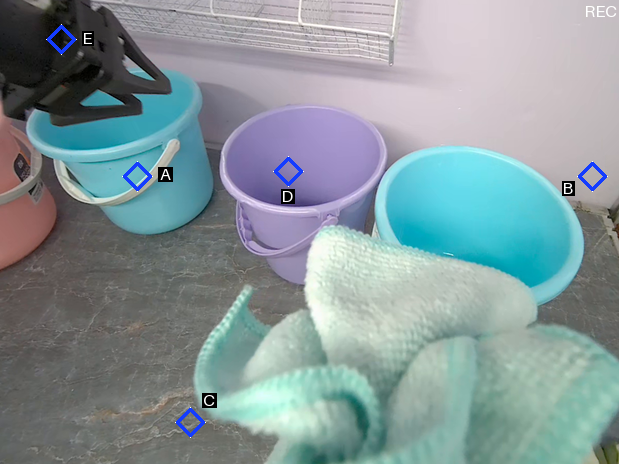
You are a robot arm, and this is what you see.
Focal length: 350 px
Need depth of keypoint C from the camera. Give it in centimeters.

about 43.8 cm

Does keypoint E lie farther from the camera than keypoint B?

no

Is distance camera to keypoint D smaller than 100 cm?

yes

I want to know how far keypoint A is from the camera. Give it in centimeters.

about 50.3 cm

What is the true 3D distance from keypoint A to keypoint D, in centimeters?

about 20.7 cm

